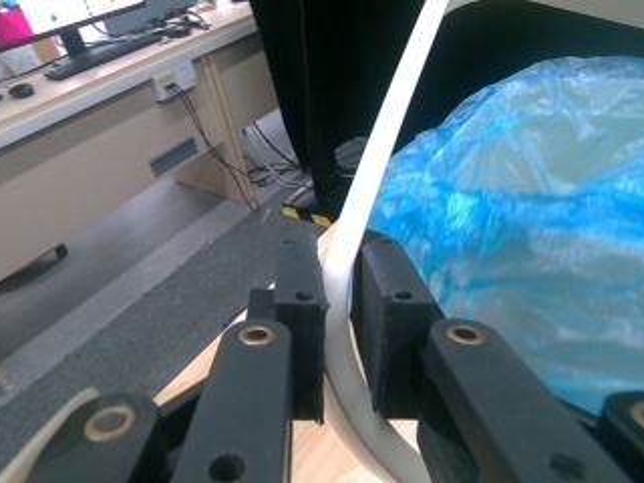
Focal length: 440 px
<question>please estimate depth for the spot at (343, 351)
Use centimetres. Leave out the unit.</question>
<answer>9.1</answer>
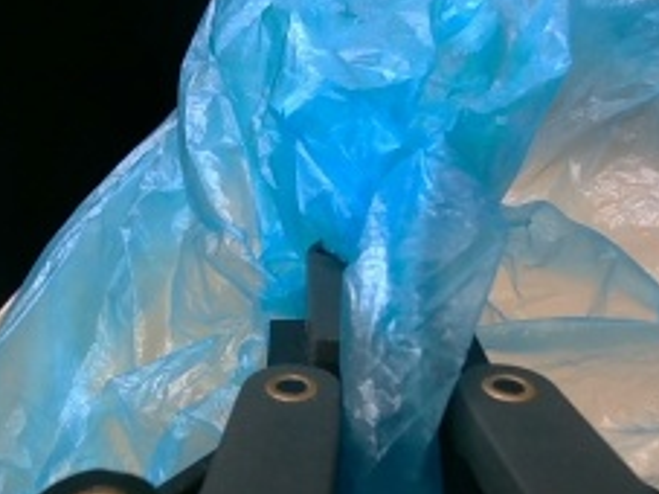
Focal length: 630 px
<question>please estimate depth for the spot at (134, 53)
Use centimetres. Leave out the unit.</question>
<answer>129.5</answer>
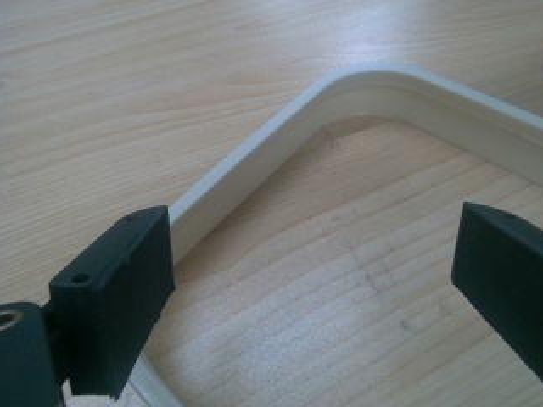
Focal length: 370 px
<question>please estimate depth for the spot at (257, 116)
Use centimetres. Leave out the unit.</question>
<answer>20.7</answer>
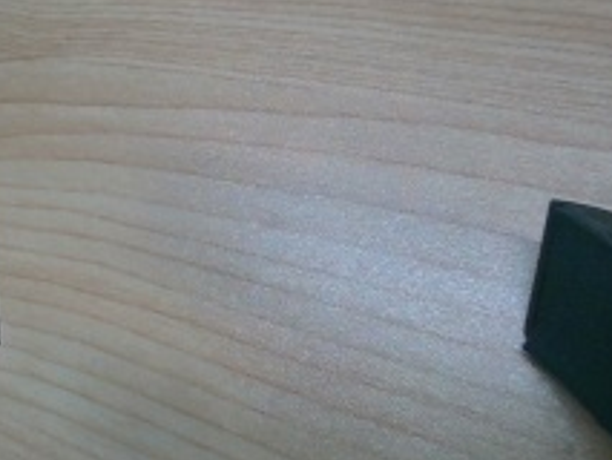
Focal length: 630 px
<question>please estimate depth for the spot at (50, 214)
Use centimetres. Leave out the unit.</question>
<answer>14.3</answer>
